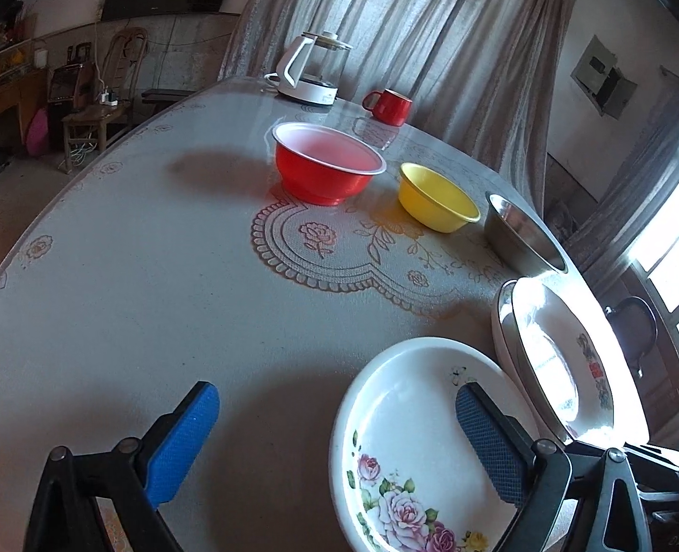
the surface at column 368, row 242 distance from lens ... 269 millimeters
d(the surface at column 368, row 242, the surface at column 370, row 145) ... 307 millimeters
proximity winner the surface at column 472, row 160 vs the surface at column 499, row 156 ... the surface at column 472, row 160
